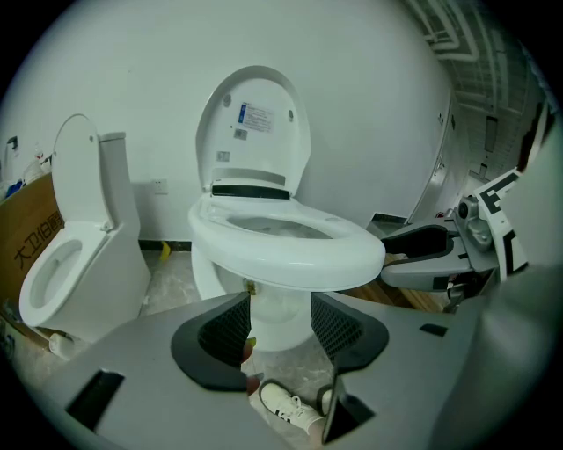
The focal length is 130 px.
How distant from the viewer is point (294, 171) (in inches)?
21.86

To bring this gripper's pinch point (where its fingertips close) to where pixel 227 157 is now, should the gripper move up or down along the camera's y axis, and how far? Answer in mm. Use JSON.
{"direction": "up", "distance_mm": 310}

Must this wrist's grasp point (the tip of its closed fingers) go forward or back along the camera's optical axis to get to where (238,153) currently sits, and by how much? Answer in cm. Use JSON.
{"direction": "forward", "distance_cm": 35.0}

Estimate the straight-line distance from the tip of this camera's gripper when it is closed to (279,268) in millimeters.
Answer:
22

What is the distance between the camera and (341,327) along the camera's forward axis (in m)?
0.064

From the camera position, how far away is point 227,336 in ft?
0.243

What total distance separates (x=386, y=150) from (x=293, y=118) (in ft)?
2.689

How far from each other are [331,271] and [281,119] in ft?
2.003

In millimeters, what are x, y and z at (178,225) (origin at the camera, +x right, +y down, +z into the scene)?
(-603, -2, 671)

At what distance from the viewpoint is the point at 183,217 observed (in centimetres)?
65.9

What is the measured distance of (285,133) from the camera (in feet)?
1.628

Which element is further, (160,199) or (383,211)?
(383,211)

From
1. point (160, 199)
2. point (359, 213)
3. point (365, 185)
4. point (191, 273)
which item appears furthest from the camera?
point (359, 213)

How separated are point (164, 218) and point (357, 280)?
90.1 centimetres

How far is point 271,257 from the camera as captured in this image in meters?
0.107

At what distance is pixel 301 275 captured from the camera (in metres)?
0.102

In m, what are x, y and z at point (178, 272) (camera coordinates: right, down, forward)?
(-0.590, 0.274, 0.633)

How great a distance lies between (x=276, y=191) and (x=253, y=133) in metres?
0.251

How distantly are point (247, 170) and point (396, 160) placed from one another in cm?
121.8

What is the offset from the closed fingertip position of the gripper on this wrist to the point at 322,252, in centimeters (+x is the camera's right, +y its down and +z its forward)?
(2.9, -3.0, 0.2)

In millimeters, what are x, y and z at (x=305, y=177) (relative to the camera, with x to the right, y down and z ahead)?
(147, -278, 738)

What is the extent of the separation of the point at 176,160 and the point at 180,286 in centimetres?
63.9

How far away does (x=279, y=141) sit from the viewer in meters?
0.502

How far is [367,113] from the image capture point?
591mm

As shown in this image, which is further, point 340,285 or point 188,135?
point 188,135

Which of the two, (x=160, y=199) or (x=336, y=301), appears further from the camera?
(x=160, y=199)

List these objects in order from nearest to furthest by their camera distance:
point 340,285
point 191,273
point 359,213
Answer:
point 340,285 < point 191,273 < point 359,213
